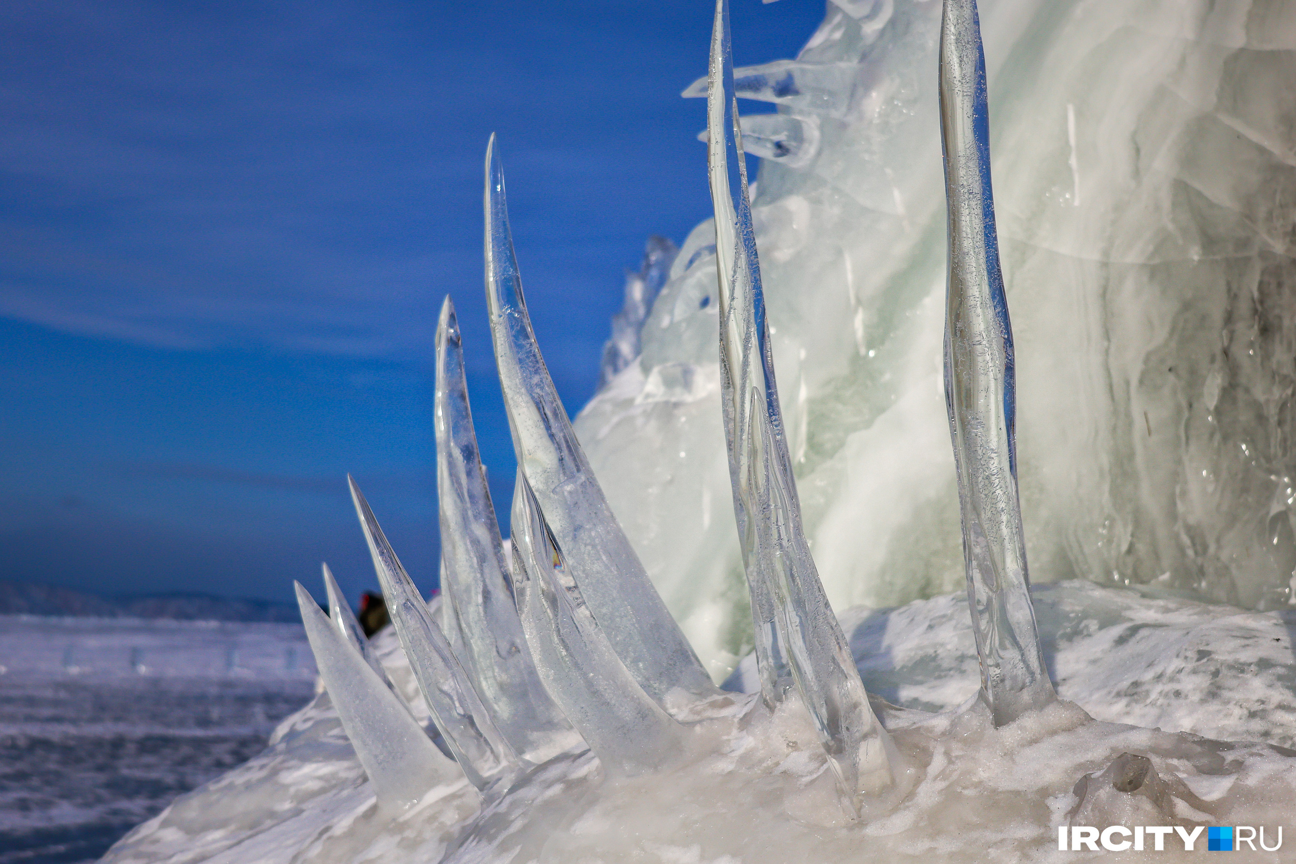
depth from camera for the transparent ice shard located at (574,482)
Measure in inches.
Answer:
Roughly 31.9 in.
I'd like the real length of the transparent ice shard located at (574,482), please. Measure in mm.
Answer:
Roughly 380 mm.
